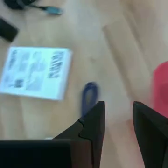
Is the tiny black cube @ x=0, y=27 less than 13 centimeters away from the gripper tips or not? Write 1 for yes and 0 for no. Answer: 0
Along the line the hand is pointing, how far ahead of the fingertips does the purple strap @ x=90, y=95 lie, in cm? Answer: 11.7 centimeters
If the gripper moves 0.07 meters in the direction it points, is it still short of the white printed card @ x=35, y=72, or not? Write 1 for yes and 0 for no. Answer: 1
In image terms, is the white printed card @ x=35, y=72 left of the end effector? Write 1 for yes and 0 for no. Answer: 1
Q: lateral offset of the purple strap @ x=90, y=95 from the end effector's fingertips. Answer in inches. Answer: Left by 1.4 inches
